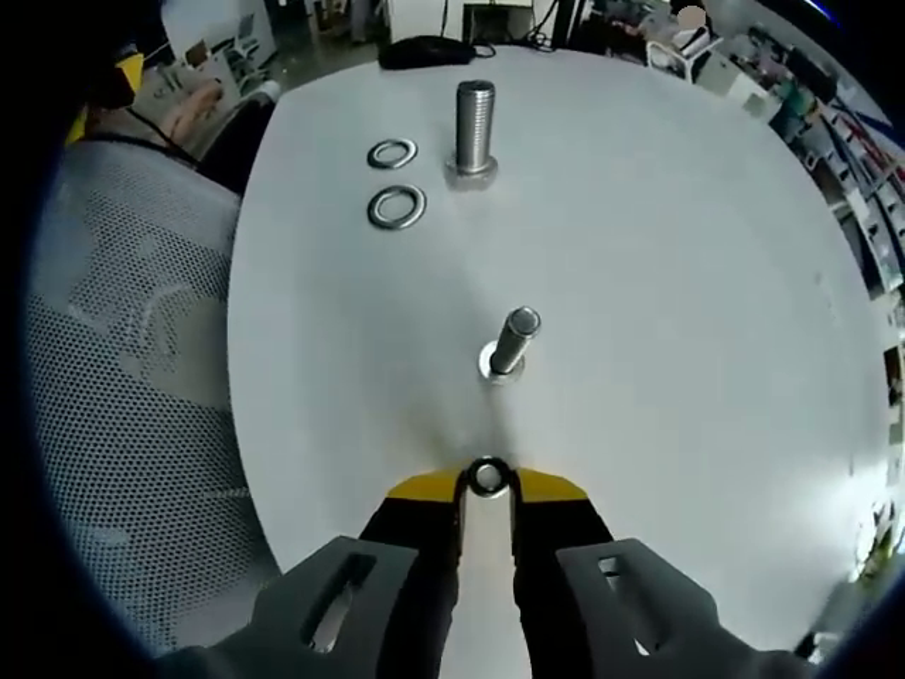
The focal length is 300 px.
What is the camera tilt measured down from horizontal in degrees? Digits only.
73
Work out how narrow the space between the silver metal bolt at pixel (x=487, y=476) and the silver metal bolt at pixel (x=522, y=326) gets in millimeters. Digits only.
39
